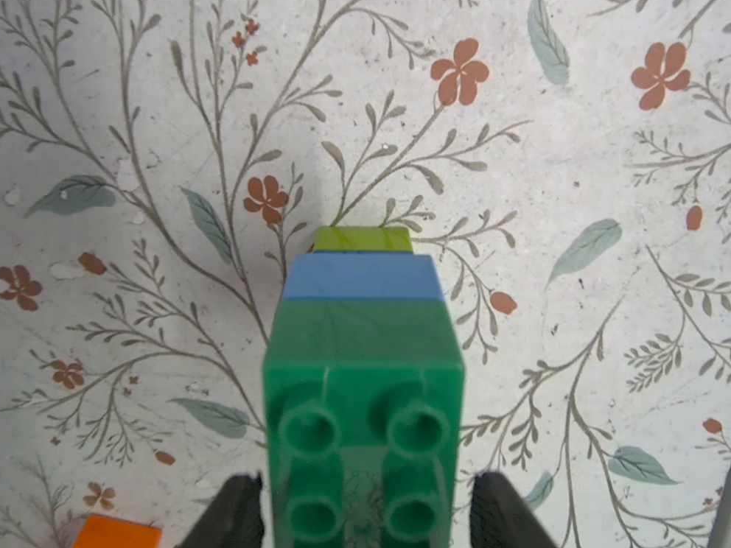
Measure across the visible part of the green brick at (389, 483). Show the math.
Real span ~ 2.8 cm
Opposite edges: (271, 483), (454, 483)
Apparent span = 454 - 271 = 183 px
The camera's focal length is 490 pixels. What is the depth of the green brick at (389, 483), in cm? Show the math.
Distance = focal length * real span / apparent span = 490 * 2.8 / 183 = 7.5 cm
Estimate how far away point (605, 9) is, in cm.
14.6
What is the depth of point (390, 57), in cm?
14.9
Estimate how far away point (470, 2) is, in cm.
14.5
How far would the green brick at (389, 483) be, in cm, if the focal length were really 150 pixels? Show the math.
Distance = focal length * real span / apparent span = 150 * 2.8 / 183 = 2.3 cm
